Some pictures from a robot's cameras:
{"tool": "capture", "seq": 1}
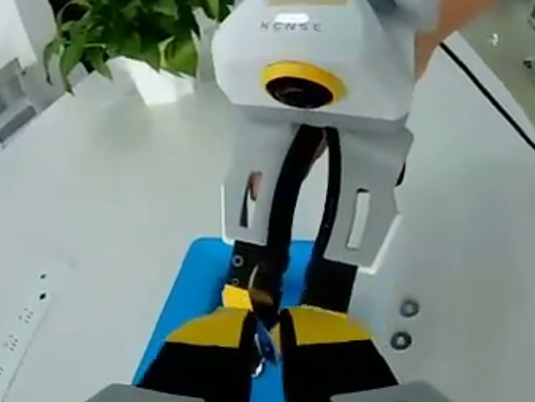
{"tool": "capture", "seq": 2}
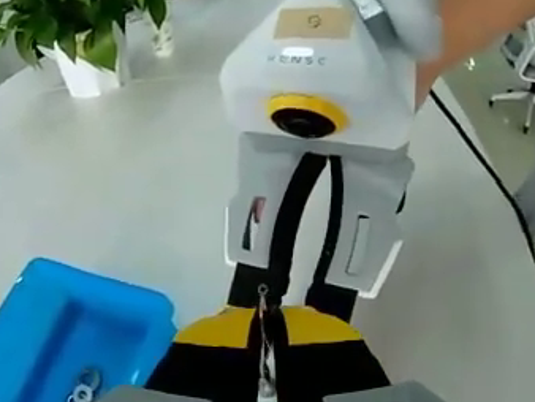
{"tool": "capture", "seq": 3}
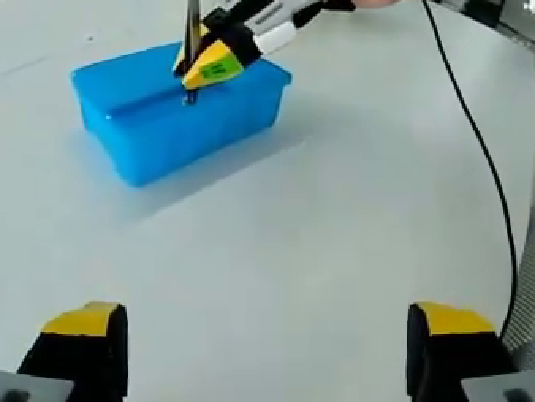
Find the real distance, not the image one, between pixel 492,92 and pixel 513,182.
12.4 inches

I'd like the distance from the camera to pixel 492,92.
20.3 inches

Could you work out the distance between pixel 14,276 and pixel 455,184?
14.7 inches

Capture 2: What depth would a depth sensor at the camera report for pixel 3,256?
10.3 inches

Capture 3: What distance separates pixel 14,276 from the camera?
6.4 inches

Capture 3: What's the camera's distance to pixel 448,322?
3.5 inches

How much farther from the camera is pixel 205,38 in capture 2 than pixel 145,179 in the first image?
11.2 inches

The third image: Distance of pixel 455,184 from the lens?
11.6 inches

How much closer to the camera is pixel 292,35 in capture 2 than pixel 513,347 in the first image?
3.5 inches

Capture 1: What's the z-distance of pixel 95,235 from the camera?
15.0 inches

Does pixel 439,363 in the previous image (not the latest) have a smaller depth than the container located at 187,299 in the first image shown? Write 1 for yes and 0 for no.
1

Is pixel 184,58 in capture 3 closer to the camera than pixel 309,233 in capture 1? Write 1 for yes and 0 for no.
1

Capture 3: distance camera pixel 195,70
9.4 inches

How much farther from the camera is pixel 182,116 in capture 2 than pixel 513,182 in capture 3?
4.8 inches

